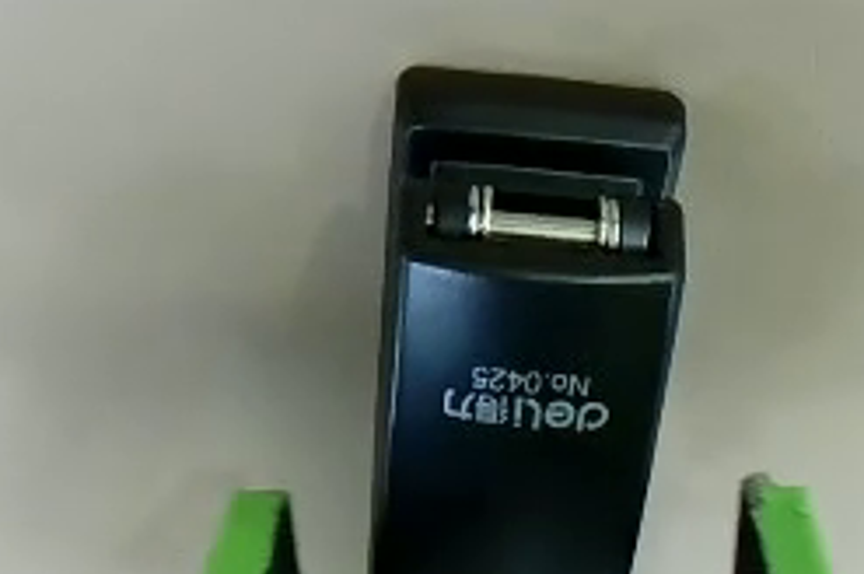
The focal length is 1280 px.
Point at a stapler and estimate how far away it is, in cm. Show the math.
Pixel: (512, 379)
Opposite edges: (372, 497), (641, 514)
Size in the image = sqrt((641 - 372)**2 + (514 - 497)**2) = 270 px
Actual size ~ 2.8 cm
Depth = focal length * actual size / size in the image = 1280 * 2.8 / 270 = 13.3 cm
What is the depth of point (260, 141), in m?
0.153
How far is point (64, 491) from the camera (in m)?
0.195
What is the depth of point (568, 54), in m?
0.143
